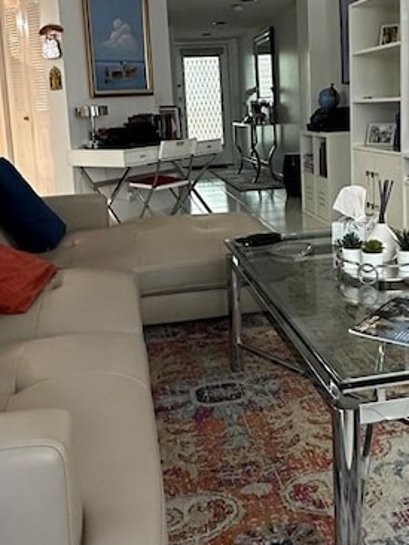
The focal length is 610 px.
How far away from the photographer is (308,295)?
1853 mm

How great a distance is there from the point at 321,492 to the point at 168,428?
58cm

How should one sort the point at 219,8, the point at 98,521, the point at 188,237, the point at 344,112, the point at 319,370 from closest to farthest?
the point at 98,521
the point at 319,370
the point at 188,237
the point at 344,112
the point at 219,8

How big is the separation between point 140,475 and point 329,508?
70 cm

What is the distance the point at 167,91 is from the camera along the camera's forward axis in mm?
5654

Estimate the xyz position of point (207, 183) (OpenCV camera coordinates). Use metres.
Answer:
(0.05, -1.20, 8.00)

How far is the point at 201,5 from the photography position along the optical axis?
6.70 m

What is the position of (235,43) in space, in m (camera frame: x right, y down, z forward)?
(0.52, -3.79, 9.65)

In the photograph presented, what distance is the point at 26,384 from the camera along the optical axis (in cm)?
157

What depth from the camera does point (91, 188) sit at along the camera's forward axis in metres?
5.21

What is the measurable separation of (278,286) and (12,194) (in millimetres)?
1373

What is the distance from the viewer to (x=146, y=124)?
492cm

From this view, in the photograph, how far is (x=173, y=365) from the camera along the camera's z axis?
2569 mm

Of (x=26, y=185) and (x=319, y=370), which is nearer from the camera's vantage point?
(x=319, y=370)

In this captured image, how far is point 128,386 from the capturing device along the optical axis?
5.06 ft

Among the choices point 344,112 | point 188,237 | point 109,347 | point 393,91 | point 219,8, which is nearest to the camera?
point 109,347

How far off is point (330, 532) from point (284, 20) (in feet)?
22.7

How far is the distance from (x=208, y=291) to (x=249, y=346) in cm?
29

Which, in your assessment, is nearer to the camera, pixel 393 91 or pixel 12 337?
pixel 12 337

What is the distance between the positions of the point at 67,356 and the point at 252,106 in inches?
293

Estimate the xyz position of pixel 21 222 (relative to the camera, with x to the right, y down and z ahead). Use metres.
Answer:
(-0.79, -0.23, 2.73)

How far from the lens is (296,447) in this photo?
1944 mm
